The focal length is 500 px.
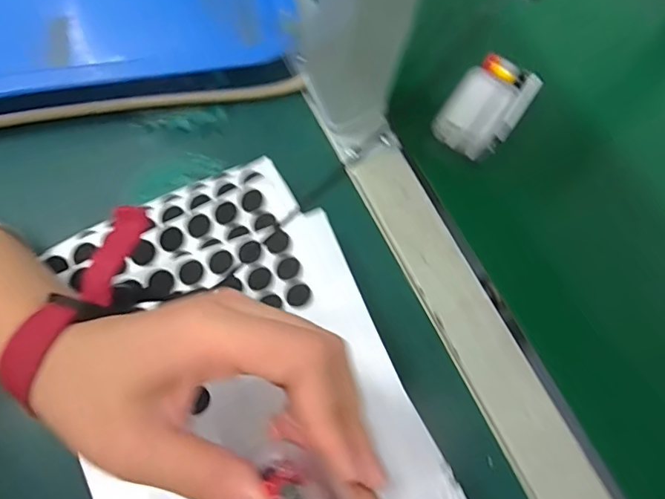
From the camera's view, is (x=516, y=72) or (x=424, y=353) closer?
(x=424, y=353)

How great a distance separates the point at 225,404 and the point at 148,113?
0.794ft

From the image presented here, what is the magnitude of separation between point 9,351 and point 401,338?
0.682ft

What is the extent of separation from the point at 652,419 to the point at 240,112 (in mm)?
621

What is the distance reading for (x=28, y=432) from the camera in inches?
10.60

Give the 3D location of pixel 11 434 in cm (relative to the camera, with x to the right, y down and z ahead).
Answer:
(-17.2, 9.9, 26.6)

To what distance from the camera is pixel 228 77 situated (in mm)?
351

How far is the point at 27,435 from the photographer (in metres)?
0.269

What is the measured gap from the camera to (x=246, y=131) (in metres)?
0.342

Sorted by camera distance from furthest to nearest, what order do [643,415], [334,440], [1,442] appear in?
[643,415] > [1,442] > [334,440]

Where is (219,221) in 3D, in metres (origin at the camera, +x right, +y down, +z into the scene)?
(-0.066, -0.016, 0.291)

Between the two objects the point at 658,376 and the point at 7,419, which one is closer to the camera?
the point at 7,419

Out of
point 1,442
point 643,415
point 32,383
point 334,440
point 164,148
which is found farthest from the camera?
point 643,415

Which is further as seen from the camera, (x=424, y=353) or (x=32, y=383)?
(x=424, y=353)

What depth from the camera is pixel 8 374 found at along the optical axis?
17.9cm

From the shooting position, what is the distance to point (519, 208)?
31.39 inches

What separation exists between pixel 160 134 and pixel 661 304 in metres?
0.695

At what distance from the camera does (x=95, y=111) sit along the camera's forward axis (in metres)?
0.331

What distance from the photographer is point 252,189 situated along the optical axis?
0.298 m

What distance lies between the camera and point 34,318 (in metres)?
0.188

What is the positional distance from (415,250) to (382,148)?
0.250 ft

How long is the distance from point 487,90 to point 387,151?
8.1cm

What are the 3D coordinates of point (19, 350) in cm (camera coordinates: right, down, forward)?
(-11.4, 3.7, 18.2)
